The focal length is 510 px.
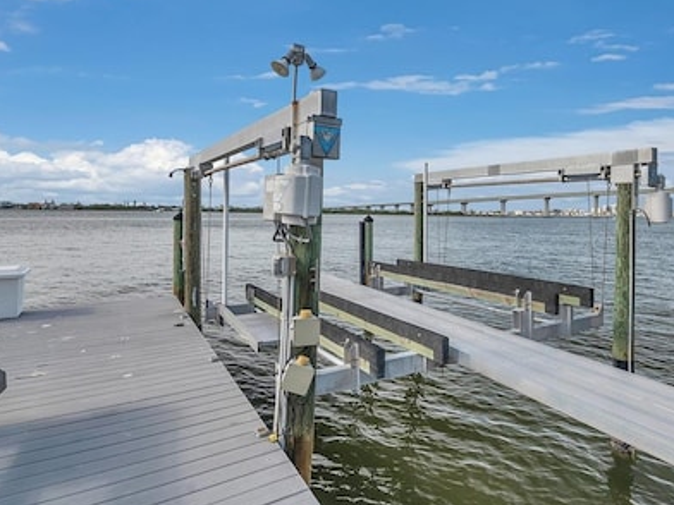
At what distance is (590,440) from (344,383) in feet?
10.9

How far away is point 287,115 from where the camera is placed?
4.74 meters

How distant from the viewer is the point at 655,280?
18.6 meters

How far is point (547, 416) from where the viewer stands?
6.78 metres

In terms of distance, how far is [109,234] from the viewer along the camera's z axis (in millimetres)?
52062

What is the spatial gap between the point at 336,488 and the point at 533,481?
79.7 inches

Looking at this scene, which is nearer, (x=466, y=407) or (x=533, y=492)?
(x=533, y=492)

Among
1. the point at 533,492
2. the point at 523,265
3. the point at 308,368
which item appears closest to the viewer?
the point at 308,368

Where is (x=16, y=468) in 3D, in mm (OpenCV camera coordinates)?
(-2266, 1532, 4193)

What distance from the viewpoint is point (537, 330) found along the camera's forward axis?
6445 millimetres

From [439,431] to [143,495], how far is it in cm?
387

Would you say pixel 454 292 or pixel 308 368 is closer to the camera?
pixel 308 368

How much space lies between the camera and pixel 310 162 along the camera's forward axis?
420cm

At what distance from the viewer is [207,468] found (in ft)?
13.2

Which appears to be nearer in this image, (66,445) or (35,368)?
(66,445)

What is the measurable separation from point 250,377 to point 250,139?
4.37 metres

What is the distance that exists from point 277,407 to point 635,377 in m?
3.19

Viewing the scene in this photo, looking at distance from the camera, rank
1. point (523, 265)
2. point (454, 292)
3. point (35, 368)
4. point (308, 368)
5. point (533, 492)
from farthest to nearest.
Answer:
point (523, 265) > point (454, 292) > point (35, 368) > point (533, 492) > point (308, 368)

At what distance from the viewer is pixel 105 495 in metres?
3.72

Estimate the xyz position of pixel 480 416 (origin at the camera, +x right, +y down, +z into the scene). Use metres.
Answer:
(1.96, 2.20, 6.91)

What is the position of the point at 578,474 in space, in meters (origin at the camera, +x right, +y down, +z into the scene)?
(2.58, 2.36, 5.35)

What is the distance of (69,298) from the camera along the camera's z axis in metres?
16.1

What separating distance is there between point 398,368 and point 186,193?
6.23 m
